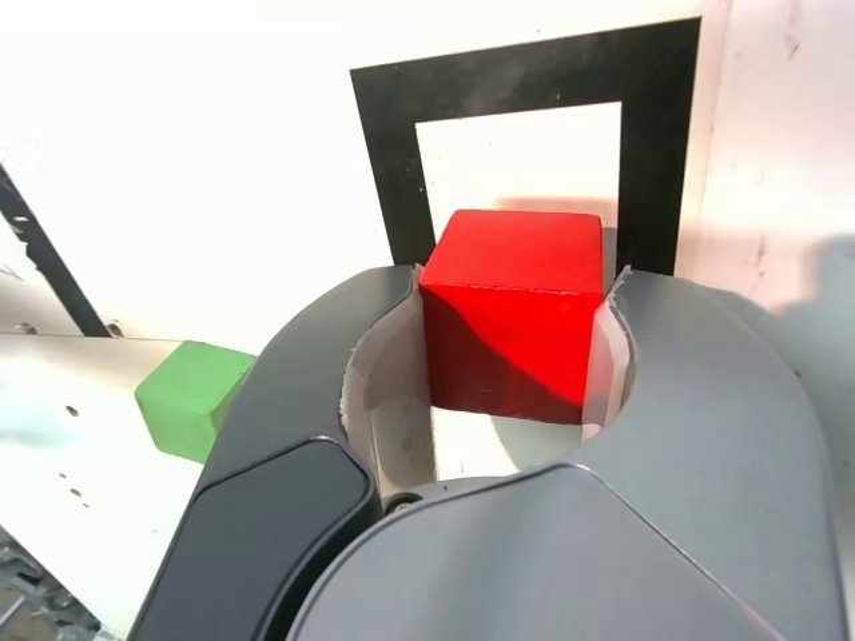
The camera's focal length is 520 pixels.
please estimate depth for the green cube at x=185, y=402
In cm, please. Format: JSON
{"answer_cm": 22.6}
